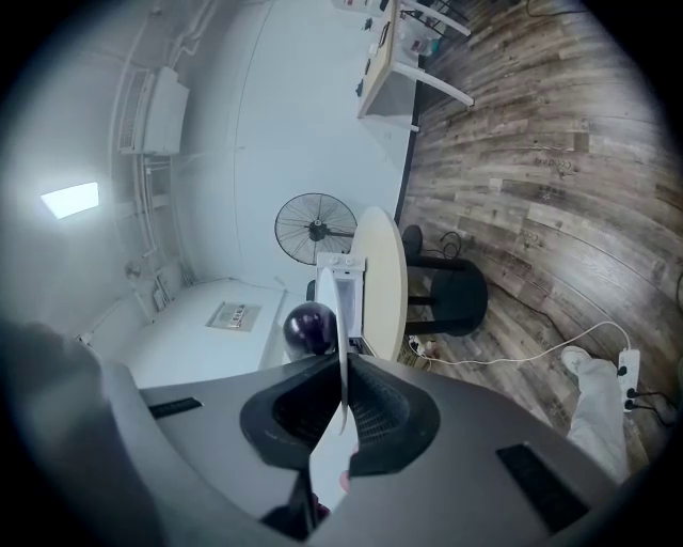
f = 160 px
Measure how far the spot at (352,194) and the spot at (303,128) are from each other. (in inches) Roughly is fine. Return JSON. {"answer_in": 38}
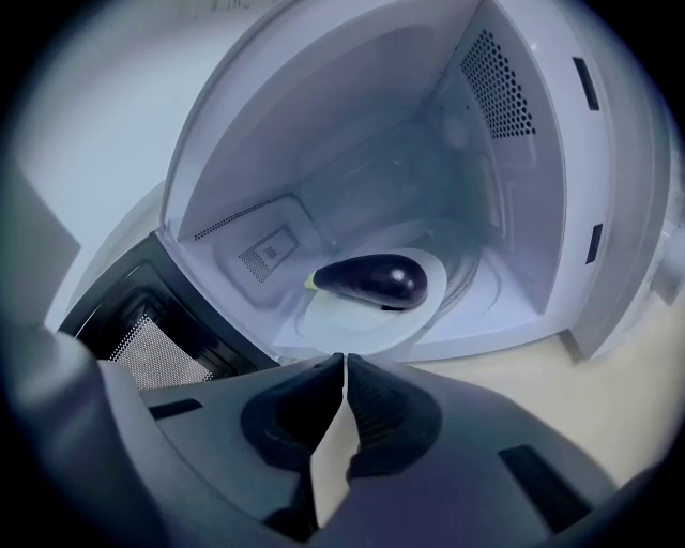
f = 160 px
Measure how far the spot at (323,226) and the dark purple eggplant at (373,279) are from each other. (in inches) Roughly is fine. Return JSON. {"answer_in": 9}
